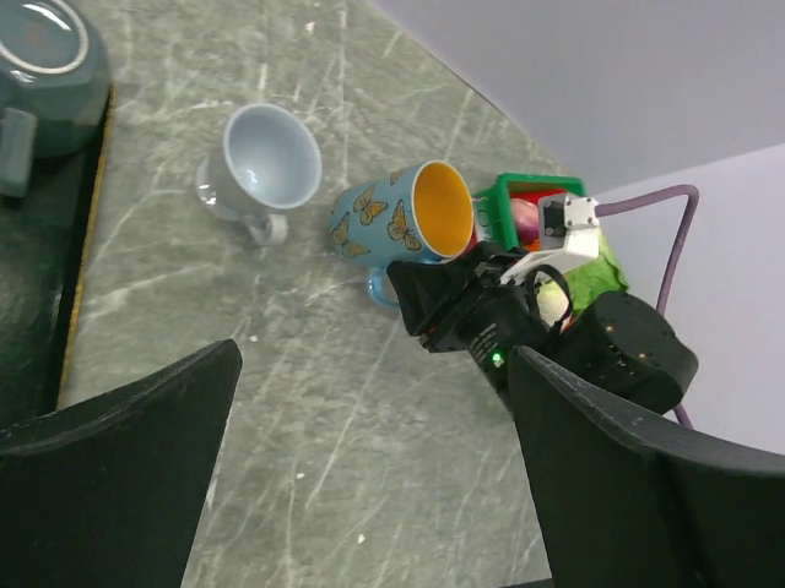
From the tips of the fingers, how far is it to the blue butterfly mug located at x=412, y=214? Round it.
0.26 meters.

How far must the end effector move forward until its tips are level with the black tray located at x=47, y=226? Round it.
About 0.18 meters.

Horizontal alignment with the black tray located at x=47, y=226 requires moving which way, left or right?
I'd say left.

